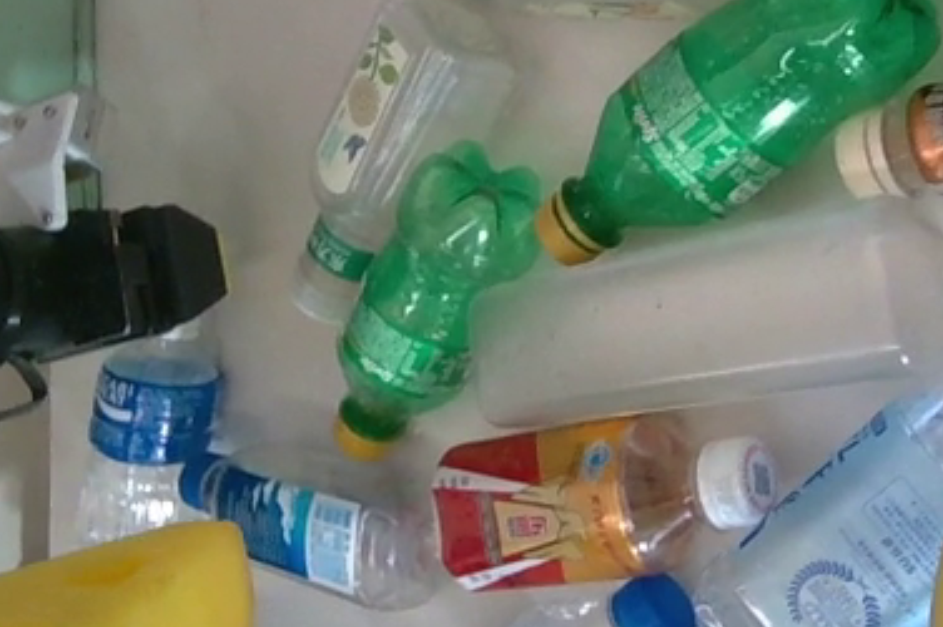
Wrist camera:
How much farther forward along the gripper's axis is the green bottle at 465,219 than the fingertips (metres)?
~0.278m
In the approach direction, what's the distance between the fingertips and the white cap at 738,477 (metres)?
~0.190m
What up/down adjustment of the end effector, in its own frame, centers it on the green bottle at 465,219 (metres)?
0.102m down
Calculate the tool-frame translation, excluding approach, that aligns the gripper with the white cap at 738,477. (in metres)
0.050m to the right; 0.155m down
